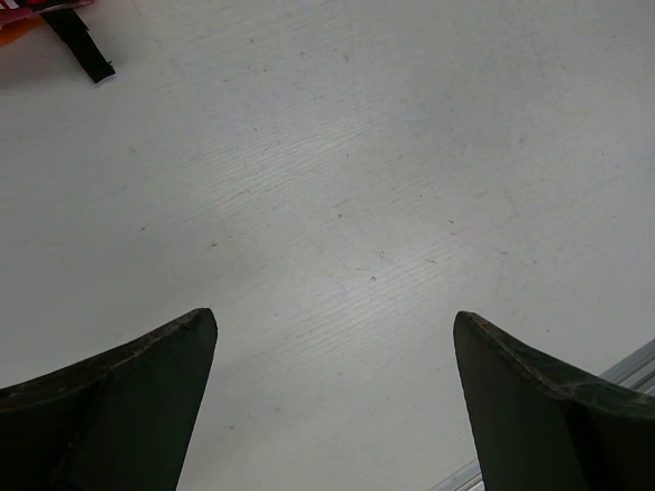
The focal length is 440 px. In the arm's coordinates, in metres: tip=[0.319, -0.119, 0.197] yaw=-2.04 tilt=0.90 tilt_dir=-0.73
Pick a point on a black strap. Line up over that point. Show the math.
Black strap: pixel (80, 45)
Where the gripper would land: (269, 288)
Gap right in the picture ~ -0.117 m
Gap up in the picture ~ 0.153 m
Picture right, in the arm's axes = (cos(yaw), sin(yaw)) = (cos(-2.04), sin(-2.04)) = (-0.452, -0.892)
Picture up, in the arm's axes = (-sin(yaw), cos(yaw)) = (0.892, -0.452)
Move = gap right * picture right + gap up * picture up = -0.117 * (-0.452, -0.892) + 0.153 * (0.892, -0.452) = (0.189, 0.035) m
Target = tip + move = (0.319, -0.119) + (0.189, 0.035) = (0.508, -0.084) m
Distance to move = sqrt(0.189**2 + 0.035**2) = 0.192 m
Already lined up (within 0.02 m)? 0.192 >= 0.02, so no
